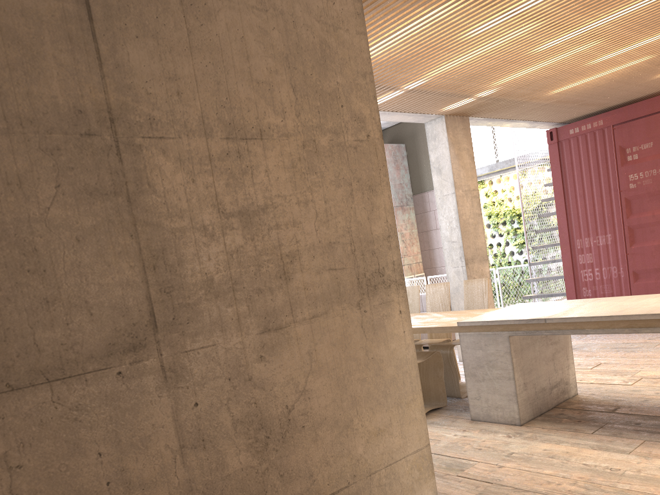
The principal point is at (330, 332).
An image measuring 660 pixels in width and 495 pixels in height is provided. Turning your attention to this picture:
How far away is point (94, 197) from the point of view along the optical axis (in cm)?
233

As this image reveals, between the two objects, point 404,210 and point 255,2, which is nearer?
point 255,2

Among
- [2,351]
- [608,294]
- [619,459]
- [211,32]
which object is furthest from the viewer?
[608,294]

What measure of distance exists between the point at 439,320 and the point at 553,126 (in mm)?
5520

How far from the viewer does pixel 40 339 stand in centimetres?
219

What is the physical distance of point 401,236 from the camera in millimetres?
15171

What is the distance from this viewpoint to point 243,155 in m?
2.79

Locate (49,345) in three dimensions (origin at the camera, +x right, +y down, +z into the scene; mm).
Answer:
(-1099, 49, 2213)

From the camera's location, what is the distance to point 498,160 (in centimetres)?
1359

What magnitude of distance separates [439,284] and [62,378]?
16.8ft

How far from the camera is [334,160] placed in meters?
3.17

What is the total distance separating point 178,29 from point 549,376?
4060 millimetres

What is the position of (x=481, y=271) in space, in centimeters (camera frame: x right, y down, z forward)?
(206, -83, 769)

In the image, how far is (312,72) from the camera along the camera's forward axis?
308 centimetres

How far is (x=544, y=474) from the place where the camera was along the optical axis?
12.3 ft

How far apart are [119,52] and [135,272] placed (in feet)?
3.09

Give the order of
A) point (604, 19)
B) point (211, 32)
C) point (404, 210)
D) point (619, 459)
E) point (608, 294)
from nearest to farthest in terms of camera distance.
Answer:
point (211, 32) → point (619, 459) → point (604, 19) → point (608, 294) → point (404, 210)

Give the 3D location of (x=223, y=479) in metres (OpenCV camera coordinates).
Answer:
(-0.51, 0.70, 2.69)

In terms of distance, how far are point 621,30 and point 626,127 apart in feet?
11.9

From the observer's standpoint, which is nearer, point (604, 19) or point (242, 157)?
point (242, 157)

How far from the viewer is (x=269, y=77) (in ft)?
9.52

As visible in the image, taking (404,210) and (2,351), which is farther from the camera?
(404,210)

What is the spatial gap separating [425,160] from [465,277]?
8379 millimetres
